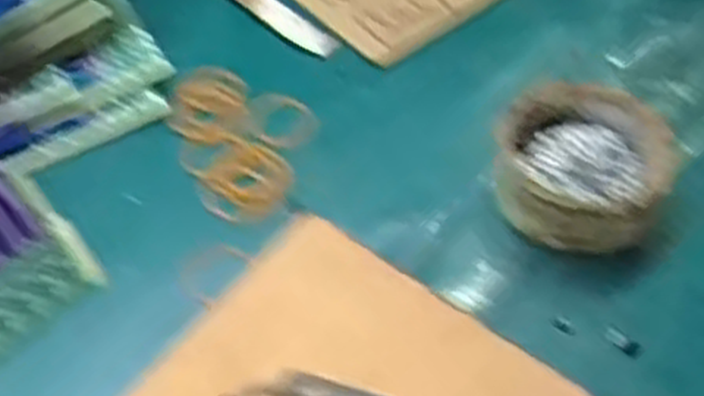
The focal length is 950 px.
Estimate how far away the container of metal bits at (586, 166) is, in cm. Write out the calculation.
Endpoints: (493, 166), (679, 166)
Actual size ≈ 9.2 cm
Size in the image = 679 - 493 = 186 px
Distance = focal length · actual size / size in the image = 950 · 9.2 / 186 = 47.0 cm
